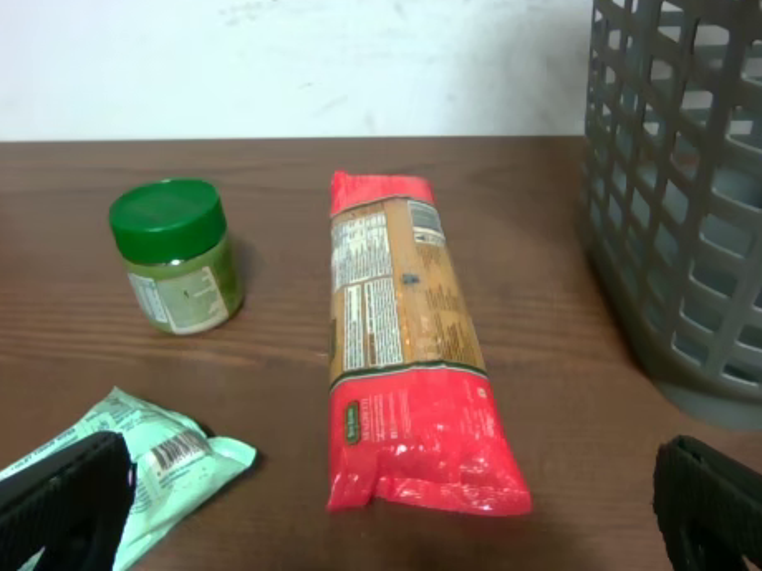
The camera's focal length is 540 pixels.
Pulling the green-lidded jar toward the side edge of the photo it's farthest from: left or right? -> Right
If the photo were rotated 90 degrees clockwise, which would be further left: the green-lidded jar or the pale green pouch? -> The pale green pouch
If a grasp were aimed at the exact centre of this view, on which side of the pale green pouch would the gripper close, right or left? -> Right
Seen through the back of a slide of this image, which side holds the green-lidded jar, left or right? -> Right
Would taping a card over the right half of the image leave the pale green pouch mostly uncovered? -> Yes
